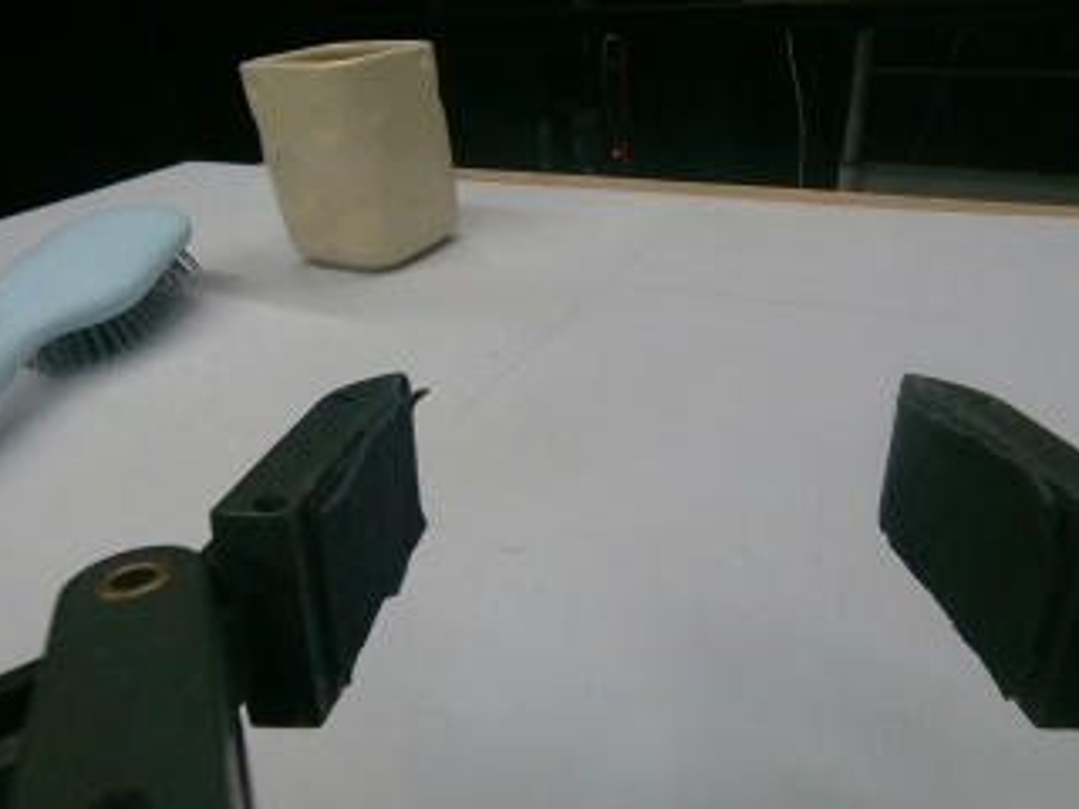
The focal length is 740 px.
A vertical line starts at the photo's centre and slides sideways. To cross the cup before reaching a side edge, which way should it slide, right or left?
Options: right | left
Answer: left
In photo terms, if a rope tied to the cup is pulled leftwards, does the cup move away from the centre or toward the centre?
Options: toward the centre | away from the centre
Answer: away from the centre
